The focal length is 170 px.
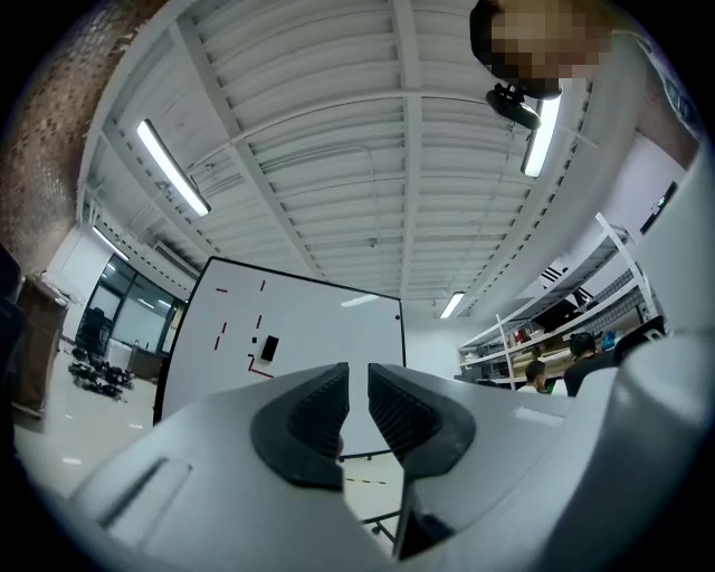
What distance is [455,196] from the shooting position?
5.405 feet

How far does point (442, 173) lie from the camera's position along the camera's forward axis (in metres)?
1.445

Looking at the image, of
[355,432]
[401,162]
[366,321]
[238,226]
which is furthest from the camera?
[238,226]

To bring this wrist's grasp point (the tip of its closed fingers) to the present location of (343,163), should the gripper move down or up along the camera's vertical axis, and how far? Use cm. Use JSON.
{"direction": "up", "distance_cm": 124.3}

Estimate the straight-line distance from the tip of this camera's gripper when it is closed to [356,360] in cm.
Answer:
79.5

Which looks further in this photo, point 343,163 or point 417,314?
point 417,314

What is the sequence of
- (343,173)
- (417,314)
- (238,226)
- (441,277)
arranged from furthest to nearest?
(417,314)
(441,277)
(238,226)
(343,173)

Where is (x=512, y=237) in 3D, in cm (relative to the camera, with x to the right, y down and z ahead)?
(227.3, -68.7, 193.2)

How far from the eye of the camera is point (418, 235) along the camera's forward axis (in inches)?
88.12

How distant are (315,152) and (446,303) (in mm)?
4077

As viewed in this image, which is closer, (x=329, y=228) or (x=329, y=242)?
(x=329, y=228)

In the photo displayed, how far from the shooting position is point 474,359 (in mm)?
3313

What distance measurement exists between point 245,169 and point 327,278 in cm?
237.8

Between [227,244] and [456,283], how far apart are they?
4.487 metres

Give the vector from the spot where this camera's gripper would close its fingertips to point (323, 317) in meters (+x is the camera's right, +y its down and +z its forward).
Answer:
(-0.192, 0.127, 0.762)

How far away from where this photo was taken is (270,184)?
5.373ft

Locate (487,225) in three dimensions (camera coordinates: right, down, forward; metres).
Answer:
(1.783, -0.811, 1.923)

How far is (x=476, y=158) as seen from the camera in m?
1.233

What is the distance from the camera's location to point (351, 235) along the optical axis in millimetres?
2315

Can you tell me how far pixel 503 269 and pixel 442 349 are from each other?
7.679 ft

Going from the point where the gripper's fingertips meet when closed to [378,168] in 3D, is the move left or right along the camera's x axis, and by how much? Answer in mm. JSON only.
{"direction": "right", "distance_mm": 191}

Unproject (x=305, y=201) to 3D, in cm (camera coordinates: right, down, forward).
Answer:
(-62.8, -98.4, 185.1)

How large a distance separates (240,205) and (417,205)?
2.172 m

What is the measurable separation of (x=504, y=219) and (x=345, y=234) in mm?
2232

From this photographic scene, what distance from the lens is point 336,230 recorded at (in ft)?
7.384

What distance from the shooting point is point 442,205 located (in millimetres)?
1774

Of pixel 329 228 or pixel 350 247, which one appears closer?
pixel 329 228
